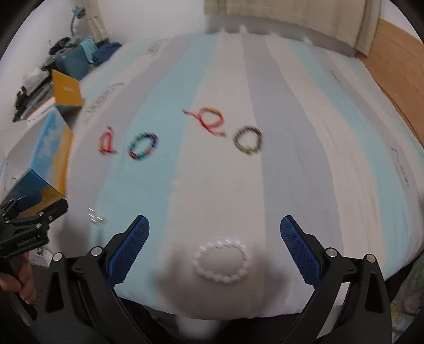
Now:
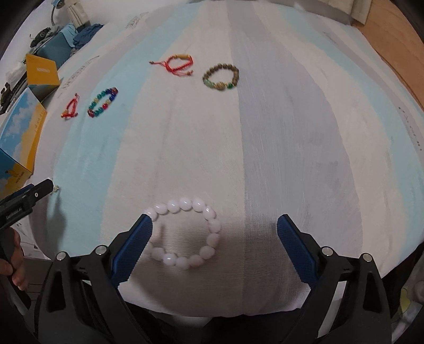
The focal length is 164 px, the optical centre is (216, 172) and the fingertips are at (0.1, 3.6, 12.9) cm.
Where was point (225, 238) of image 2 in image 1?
[253, 263]
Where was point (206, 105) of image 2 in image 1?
[238, 167]
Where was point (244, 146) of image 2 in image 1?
[265, 202]
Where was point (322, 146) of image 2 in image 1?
[319, 200]
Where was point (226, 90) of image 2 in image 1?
[253, 154]
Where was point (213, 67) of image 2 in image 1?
[240, 128]
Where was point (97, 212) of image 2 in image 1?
[154, 245]
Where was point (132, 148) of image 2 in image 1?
[181, 197]
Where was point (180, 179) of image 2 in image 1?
[223, 224]
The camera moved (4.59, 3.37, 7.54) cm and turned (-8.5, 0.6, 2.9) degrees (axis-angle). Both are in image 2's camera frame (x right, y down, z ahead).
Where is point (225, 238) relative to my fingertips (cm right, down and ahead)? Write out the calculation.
Match in image 1: (253, 263)
Lens distortion: too large to triangulate
Depth by eye ~ 13.6 cm
Right of the camera ~ 0.8 cm
Down from the camera ~ 5.8 cm
From the fingertips = (right, down, depth) - fingertips = (0.8, 5.8, 13.6) - (0.1, 3.6, 12.9) = (0.7, 2.2, 0.7) cm
Between the fingers? no
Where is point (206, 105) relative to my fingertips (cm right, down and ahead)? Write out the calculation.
Match in image 1: (238, 167)
Lens distortion: too large to triangulate
Depth by eye ~ 19.6 cm
Right of the camera ~ -1.3 cm
Down from the camera ~ -8.6 cm
From the fingertips = (right, down, depth) - fingertips = (-1.3, -8.6, 19.6) - (0.1, 3.6, 12.9) = (-1.4, -12.2, 6.7) cm
Between the fingers? no
